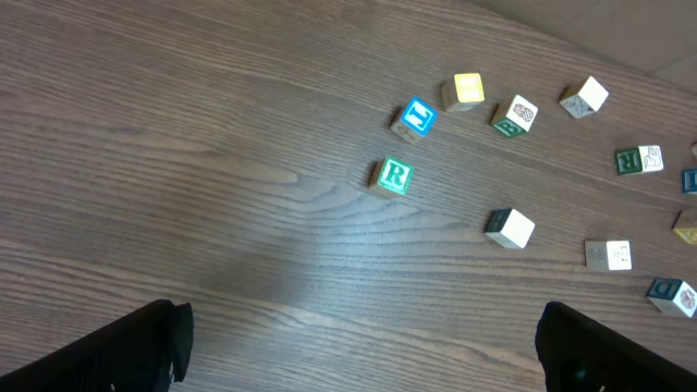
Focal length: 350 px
Input: Okay, how far behind the surface at x=80, y=28 does the surface at x=660, y=124 sit? No need to be exact.
Output: 13 cm, approximately.
Input: Depth ordering question: the surface at x=640, y=163 in front of the blue-picture cube @ x=415, y=115 relative to the camera? Return a boolean.
Output: False
Input: please estimate depth for the surface at x=651, y=229
No need to be exact.
Output: It's roughly 43 cm from the lens.
Input: Which object, the surface at x=135, y=356 or the surface at x=126, y=118, has more distance to the camera?
Output: The surface at x=126, y=118 is deeper.
Input: Can you tell how far the surface at x=28, y=213 is from the camera? No need to be exact.
Output: Somewhere near 29 cm.
